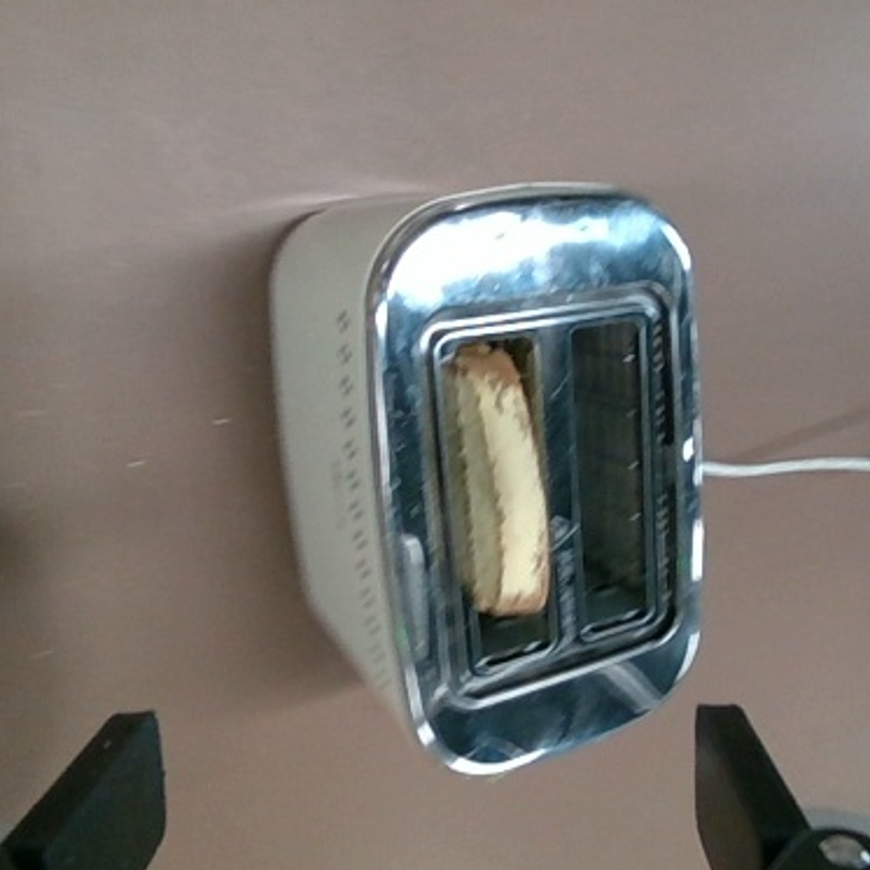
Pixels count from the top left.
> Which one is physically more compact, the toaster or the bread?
the bread
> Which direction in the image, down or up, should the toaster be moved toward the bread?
down
